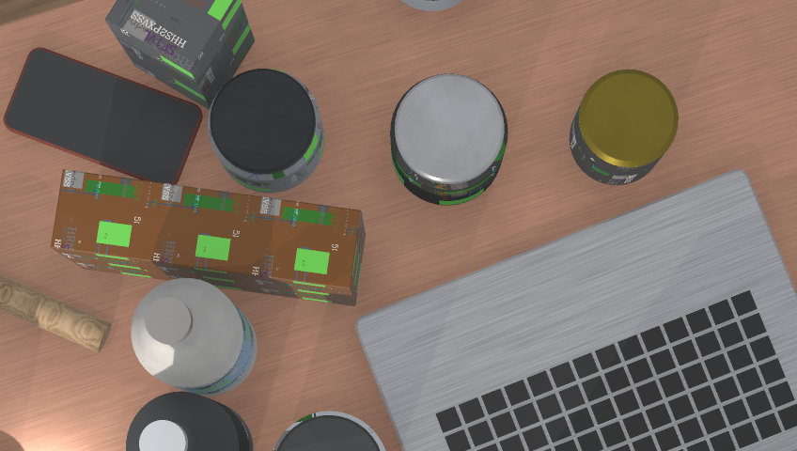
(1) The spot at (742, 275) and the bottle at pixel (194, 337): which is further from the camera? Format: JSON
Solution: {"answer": "spot at (742, 275)"}
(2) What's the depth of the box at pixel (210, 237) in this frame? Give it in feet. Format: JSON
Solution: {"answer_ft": 5.2}
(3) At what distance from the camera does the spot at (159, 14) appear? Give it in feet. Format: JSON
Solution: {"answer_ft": 5.2}
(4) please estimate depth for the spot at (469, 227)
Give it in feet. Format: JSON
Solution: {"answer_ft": 5.8}
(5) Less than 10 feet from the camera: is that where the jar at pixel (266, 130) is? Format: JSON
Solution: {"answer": true}
